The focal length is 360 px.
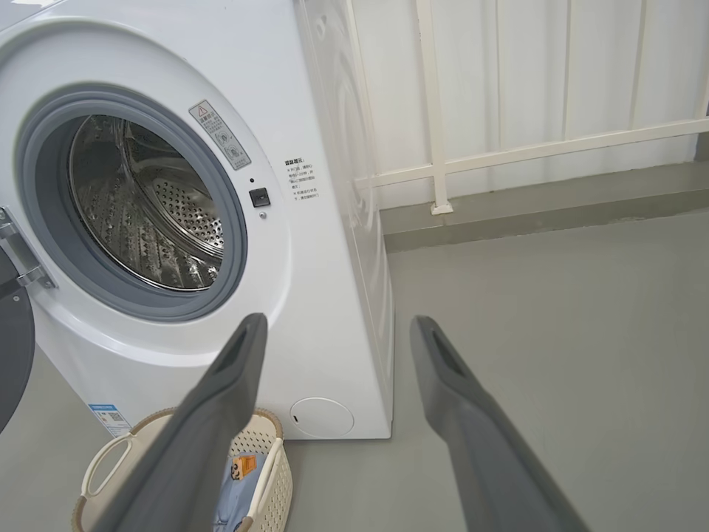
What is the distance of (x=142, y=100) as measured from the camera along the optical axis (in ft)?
1.248

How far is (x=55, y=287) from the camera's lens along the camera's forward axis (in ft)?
1.725

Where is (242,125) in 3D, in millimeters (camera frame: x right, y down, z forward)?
(-121, -152, 382)

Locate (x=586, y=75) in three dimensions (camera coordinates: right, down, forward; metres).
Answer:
(0.657, -0.541, 1.059)

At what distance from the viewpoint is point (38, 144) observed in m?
0.417

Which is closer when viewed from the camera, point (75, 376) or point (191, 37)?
point (191, 37)

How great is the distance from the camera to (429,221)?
1207 mm

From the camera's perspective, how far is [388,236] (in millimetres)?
1179

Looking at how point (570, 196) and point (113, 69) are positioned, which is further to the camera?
point (570, 196)

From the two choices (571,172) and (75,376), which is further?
(571,172)

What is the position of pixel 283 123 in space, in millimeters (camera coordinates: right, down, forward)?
(-73, -145, 364)

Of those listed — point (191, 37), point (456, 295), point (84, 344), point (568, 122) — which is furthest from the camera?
point (568, 122)

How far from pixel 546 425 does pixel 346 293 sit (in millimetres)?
403

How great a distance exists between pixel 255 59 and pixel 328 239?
19.8cm

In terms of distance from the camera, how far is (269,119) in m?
0.364

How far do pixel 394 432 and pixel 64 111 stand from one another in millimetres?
663

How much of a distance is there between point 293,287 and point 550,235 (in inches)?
37.39

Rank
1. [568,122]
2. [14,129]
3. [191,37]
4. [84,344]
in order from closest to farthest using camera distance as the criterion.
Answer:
[191,37], [14,129], [84,344], [568,122]

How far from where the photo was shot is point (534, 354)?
72.6 centimetres

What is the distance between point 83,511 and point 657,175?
5.246ft

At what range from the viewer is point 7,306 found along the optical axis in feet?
1.535

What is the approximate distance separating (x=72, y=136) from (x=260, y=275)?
1.079 feet

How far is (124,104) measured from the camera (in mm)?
382
